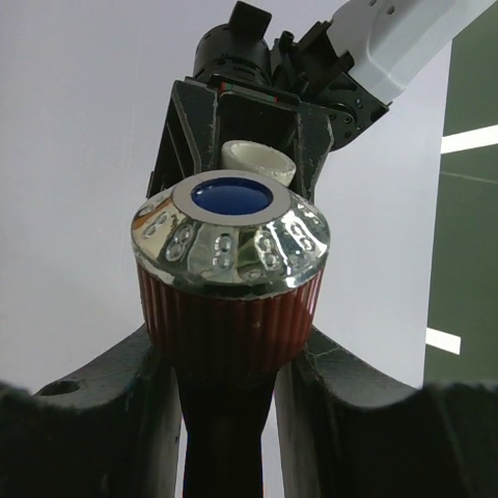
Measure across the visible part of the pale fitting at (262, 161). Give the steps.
Actual size ≈ 3.3 cm
Opposite edges: (221, 149), (294, 171)
Apparent size = √((294 - 221)² + (171 - 149)²) = 76 px
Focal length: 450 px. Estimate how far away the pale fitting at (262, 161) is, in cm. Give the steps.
Depth = focal length × actual size / apparent size = 450 × 3.3 / 76 = 19.5 cm
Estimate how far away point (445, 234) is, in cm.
124.0
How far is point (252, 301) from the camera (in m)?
0.074
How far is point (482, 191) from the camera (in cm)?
126.4
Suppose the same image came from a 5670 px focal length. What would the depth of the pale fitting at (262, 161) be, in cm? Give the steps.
Depth = focal length × actual size / apparent size = 5670 × 3.3 / 76 = 246.2 cm
